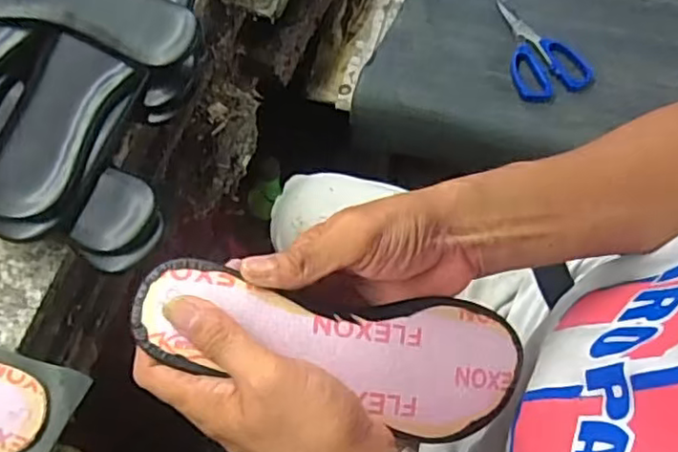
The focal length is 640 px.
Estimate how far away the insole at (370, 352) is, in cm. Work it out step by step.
Endpoints: (131, 326), (517, 383)
Real size ≈ 23.0 cm
Size in the image = sqrt((517 - 131)^2 + (383 - 326)^2) = 390 px
Depth = focal length * real size / size in the image = 640 * 23.0 / 390 = 37.7 cm
